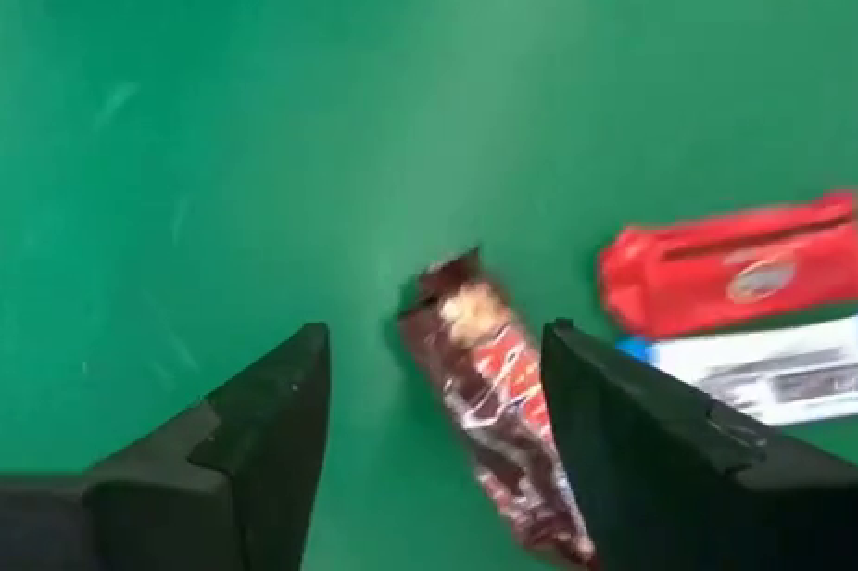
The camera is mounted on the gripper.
Query: Assuming grippers parked at each side edge of the image and the closer one picks things up, will the right gripper pick up the blue-and-white bar @ (764, 366)?
Result: Yes.
Query: Suppose the camera were aimed squarely at the dark brown candy bar @ (490, 405). Which way, right or left, should it pan to center the red bar @ (745, 266)?
Result: Right.
Query: When the gripper slides sideways to push the blue-and-white bar @ (764, 366), which side of the gripper trails, right or left, from the camera's view?
Result: Left.
Query: To stop the dark brown candy bar @ (490, 405) from being pushed sideways into the red bar @ (745, 266), which side of the dark brown candy bar @ (490, 405) should a stopper go on, right or left, as the camera sees it?
Result: Right.
